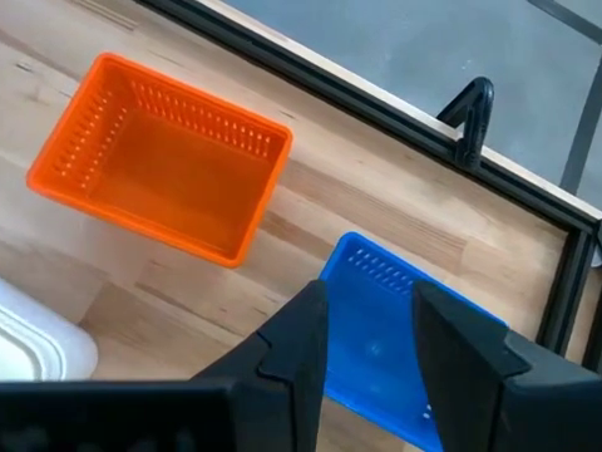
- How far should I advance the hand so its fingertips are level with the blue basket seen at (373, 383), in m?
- 0.188 m
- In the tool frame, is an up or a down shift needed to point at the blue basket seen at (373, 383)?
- down
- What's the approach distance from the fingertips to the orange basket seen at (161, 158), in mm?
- 260 mm
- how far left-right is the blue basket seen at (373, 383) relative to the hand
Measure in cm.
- right: 2.3 cm
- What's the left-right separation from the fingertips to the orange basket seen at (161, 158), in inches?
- left: 6.4 in
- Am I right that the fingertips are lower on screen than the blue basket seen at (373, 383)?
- no
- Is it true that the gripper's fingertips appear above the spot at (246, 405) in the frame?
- yes
